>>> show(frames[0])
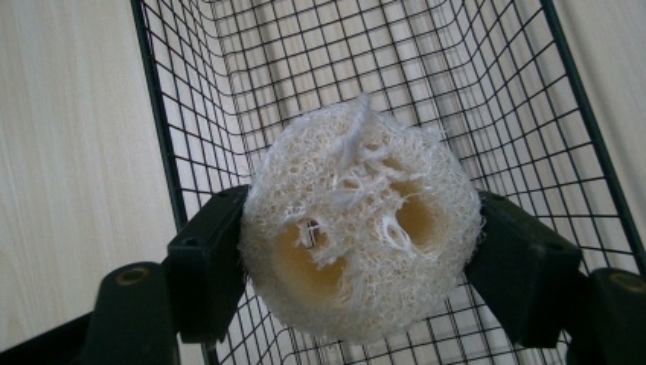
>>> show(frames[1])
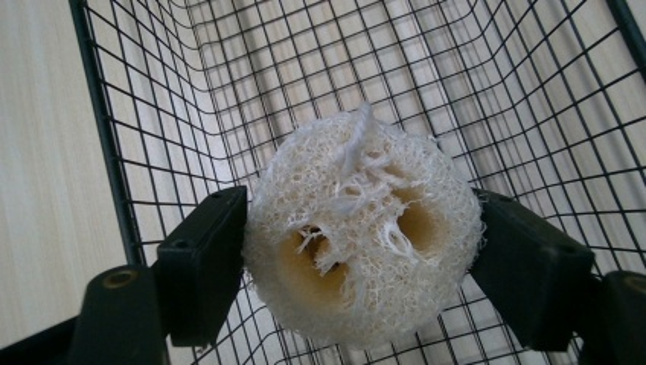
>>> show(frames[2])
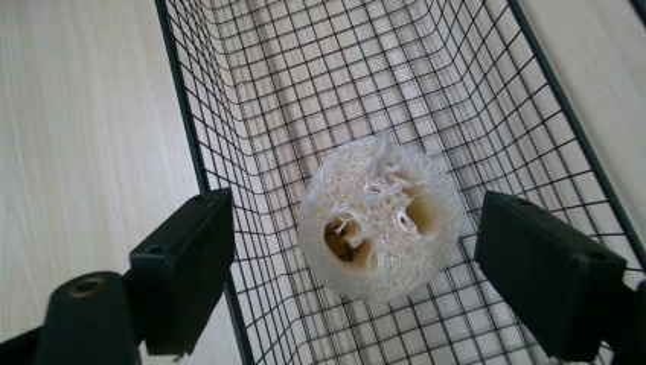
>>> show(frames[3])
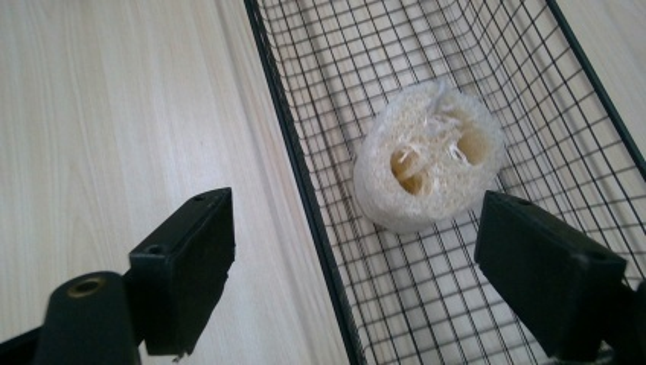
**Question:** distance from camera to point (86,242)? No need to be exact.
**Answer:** 24 cm

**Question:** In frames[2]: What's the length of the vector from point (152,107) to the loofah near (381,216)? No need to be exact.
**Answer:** 19 cm

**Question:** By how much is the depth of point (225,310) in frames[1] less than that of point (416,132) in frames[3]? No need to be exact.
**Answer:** 7 cm

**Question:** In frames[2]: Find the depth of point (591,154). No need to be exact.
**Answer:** 13 cm

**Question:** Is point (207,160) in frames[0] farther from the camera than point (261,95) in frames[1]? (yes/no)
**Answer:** yes

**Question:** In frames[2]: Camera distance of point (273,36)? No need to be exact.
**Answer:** 23 cm

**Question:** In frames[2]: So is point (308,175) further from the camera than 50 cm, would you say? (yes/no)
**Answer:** no

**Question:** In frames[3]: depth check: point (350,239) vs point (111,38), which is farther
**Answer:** point (111,38)

